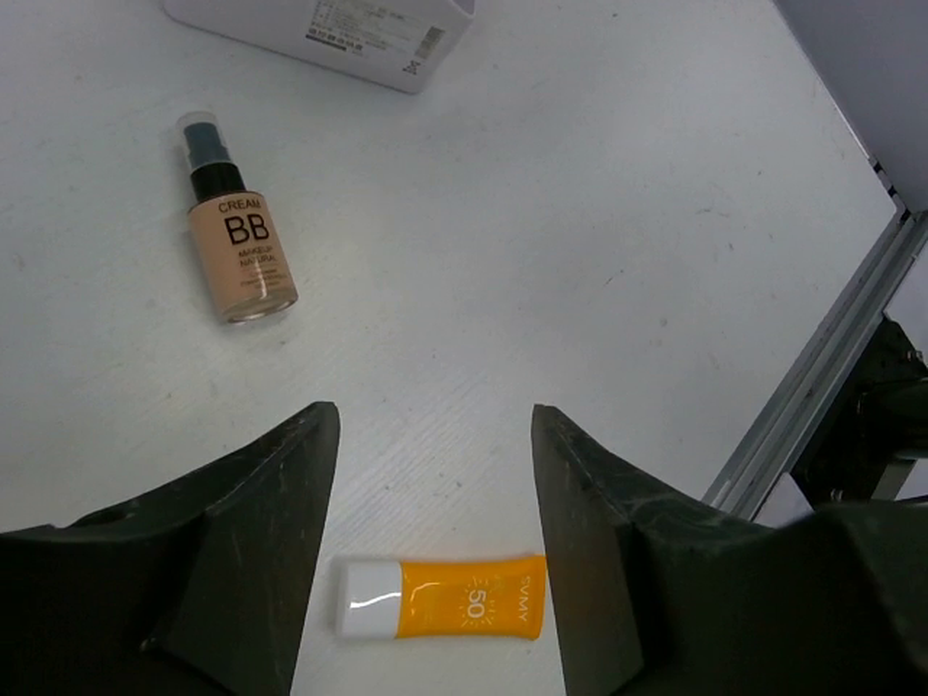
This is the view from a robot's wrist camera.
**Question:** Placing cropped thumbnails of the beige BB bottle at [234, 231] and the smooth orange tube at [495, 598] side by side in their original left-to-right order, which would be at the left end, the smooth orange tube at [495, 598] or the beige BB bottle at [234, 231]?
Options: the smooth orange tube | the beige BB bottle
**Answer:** the beige BB bottle

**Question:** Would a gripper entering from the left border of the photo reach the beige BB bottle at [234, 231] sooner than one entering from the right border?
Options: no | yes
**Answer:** yes

